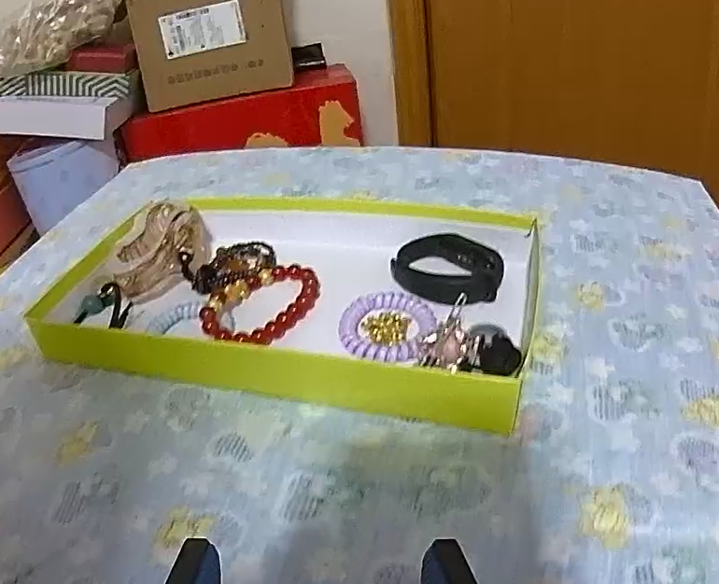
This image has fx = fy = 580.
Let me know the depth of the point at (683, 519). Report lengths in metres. 0.195 metres.
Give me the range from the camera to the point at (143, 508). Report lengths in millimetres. 218 millimetres.
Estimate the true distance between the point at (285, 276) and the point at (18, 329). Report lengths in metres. 0.192 metres.
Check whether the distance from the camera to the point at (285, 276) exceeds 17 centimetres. Yes.
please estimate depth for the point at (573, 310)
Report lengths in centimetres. 31.6 centimetres.
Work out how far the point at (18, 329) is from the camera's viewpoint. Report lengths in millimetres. 350 millimetres.
